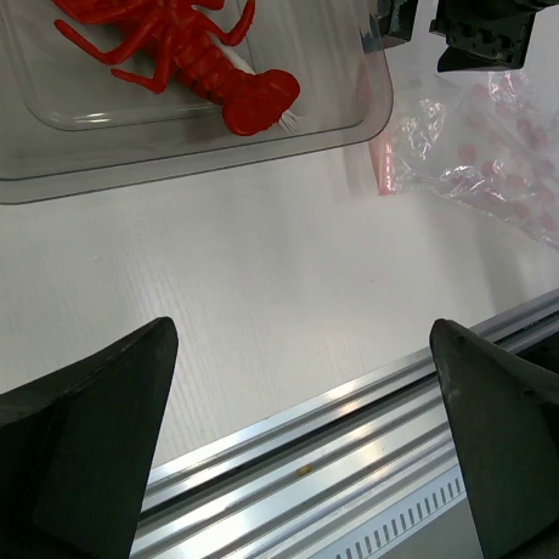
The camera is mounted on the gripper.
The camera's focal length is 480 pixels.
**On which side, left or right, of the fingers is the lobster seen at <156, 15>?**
left

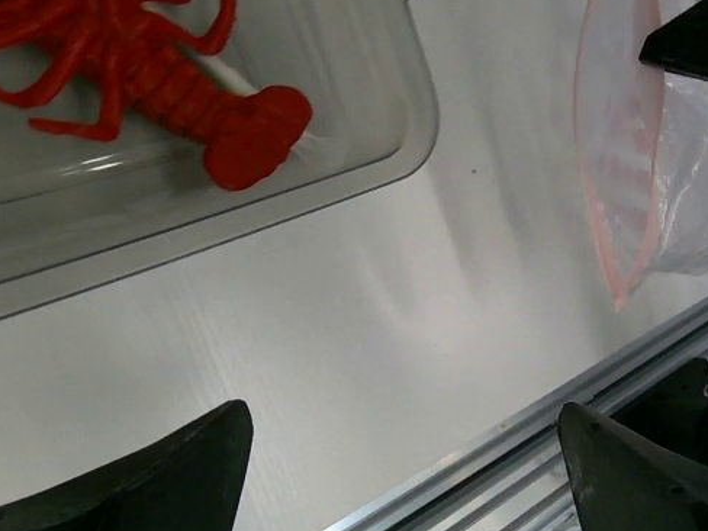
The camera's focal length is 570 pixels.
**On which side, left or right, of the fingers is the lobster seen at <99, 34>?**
left

